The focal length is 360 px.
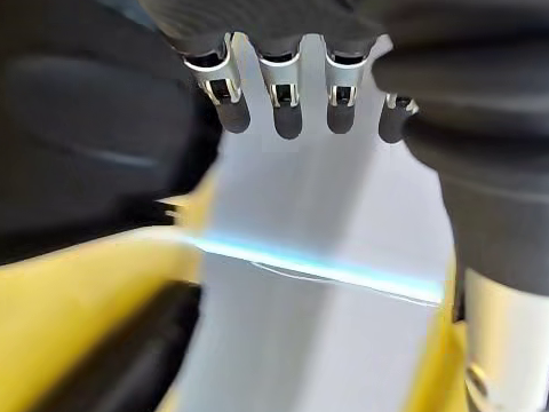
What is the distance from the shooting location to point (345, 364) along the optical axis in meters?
0.881

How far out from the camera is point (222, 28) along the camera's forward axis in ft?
0.321

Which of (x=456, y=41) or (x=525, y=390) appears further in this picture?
(x=525, y=390)

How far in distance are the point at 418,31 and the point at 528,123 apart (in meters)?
0.024

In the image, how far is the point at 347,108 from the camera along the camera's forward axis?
183mm

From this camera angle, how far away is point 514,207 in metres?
0.060

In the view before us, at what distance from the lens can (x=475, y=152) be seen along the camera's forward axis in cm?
6.0

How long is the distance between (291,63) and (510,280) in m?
0.126

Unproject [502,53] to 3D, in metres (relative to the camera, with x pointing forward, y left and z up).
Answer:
(0.050, -0.033, 0.022)

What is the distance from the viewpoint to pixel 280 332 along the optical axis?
2.838ft

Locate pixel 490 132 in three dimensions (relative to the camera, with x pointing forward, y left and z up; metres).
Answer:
(0.059, -0.037, 0.013)

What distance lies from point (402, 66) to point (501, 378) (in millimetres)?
75

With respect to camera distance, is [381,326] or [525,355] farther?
[381,326]

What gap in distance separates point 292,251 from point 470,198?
0.787 metres

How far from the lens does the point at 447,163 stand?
2.59 inches

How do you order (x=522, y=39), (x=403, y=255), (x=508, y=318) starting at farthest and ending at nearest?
1. (x=403, y=255)
2. (x=508, y=318)
3. (x=522, y=39)

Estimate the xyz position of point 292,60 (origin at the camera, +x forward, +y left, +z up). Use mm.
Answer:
(157, -8, 64)

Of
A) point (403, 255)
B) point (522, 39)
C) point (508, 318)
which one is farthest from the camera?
point (403, 255)

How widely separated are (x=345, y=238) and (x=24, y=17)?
71.9 cm

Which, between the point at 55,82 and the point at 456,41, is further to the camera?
the point at 55,82

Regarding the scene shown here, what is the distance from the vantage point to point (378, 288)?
85.8cm

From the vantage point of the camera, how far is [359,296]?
0.850 meters
